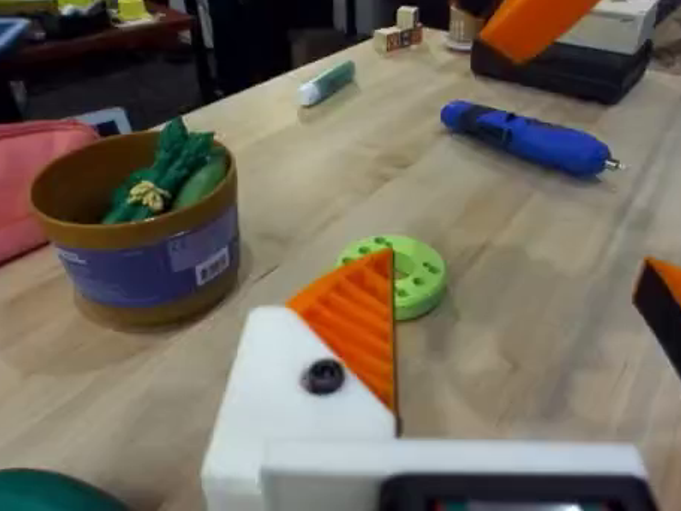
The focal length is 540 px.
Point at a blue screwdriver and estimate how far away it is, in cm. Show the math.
Location: (557, 147)
Edge pixels: (442, 110), (623, 168)
Apparent span = sqrt((623 - 442)^2 + (168 - 110)^2) = 190 px
Actual span: about 21.8 cm
Distance from the camera = focal length * actual span / apparent span = 540 * 21.8 / 190 = 62.0 cm
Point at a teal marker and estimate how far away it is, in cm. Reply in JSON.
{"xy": [318, 90], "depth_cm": 74.0}
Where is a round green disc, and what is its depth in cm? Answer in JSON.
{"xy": [417, 262], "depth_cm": 43.4}
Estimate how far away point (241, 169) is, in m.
0.60
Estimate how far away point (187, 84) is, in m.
3.21
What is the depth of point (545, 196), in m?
0.56
